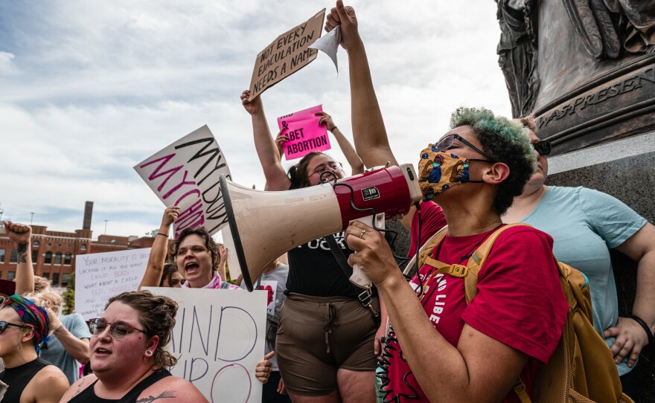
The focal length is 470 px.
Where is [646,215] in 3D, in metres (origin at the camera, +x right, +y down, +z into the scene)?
(1.63, 0.07, 2.41)

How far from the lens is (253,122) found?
346cm

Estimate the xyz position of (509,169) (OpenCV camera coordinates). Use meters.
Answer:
(0.65, -0.11, 1.70)

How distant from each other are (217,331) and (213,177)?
6.27 feet

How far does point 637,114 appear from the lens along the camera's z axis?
131 inches

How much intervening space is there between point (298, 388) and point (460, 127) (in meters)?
1.71

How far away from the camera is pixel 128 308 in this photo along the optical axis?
271 cm

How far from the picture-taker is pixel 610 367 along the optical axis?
1436 mm

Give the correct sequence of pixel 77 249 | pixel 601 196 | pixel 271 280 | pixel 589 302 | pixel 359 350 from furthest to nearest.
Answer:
pixel 77 249 > pixel 271 280 > pixel 359 350 > pixel 601 196 > pixel 589 302

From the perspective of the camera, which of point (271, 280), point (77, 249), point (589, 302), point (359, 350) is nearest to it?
point (589, 302)

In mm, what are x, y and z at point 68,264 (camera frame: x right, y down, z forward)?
(-39919, 9679, 72562)

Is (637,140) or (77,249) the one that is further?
(77,249)

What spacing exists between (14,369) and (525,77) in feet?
17.7

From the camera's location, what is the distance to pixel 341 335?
2.66m

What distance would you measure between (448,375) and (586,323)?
49 cm

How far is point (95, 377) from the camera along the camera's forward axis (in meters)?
2.78

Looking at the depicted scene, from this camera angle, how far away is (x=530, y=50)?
5.04 meters

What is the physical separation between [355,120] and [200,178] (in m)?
3.11

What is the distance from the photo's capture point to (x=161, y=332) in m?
2.77

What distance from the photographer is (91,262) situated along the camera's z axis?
627 centimetres

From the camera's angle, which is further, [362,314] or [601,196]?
[362,314]

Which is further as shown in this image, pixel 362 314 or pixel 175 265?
pixel 175 265

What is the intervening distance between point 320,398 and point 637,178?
6.78 feet
